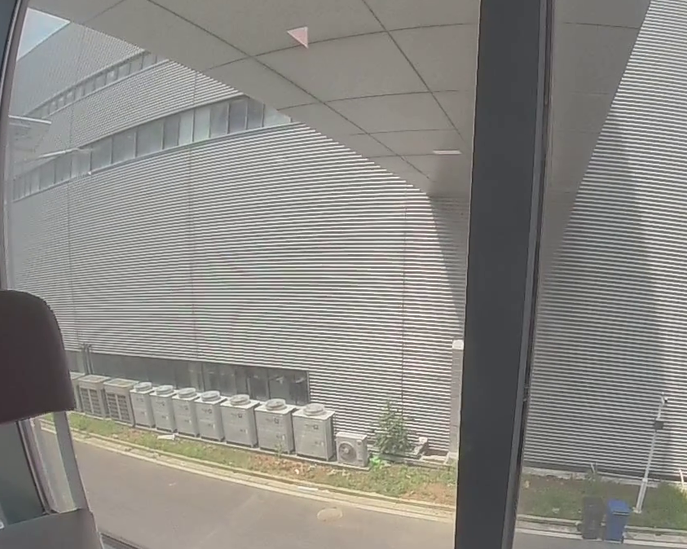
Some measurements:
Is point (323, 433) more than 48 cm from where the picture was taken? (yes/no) Yes.
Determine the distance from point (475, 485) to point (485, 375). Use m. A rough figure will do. Around 0.12 m.
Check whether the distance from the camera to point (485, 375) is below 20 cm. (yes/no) No.
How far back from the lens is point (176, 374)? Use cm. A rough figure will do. Around 81 cm.
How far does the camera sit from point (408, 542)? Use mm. Around 590 mm.
